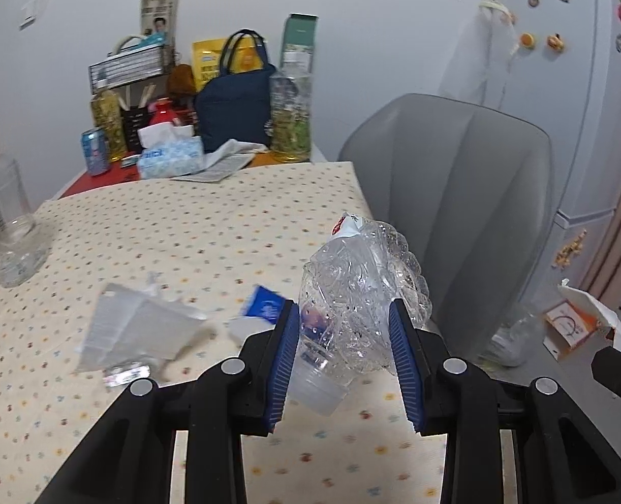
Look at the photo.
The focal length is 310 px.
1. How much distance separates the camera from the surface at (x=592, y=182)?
About 0.666m
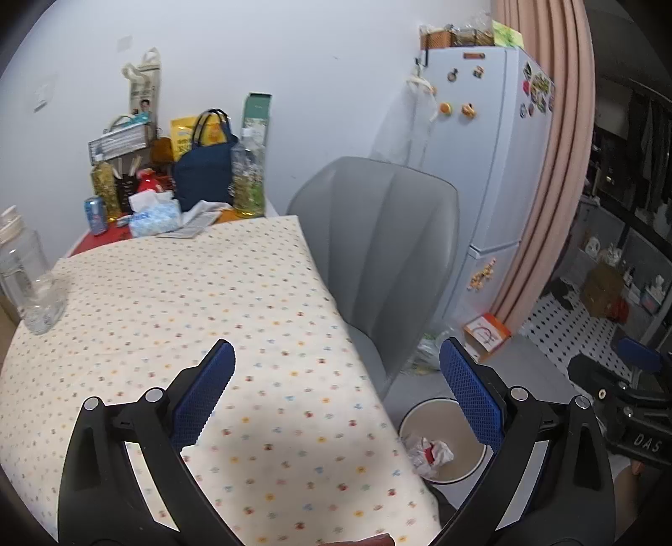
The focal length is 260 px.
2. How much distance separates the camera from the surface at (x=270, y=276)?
About 0.435m
